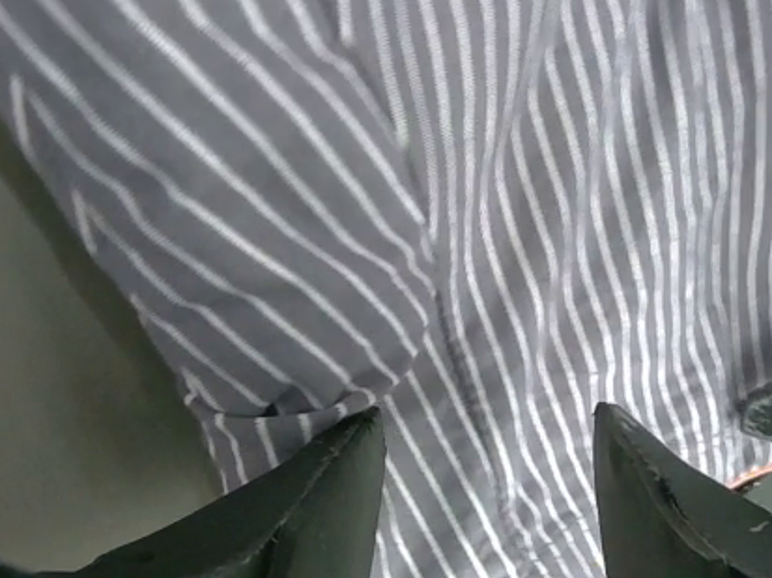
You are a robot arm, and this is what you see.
| the cloth at pixel x=419, y=148 lateral offset from the jaws | Left 1.2 cm. |
| sensor-to-cloth at pixel x=419, y=148 distance | 13.3 cm. |
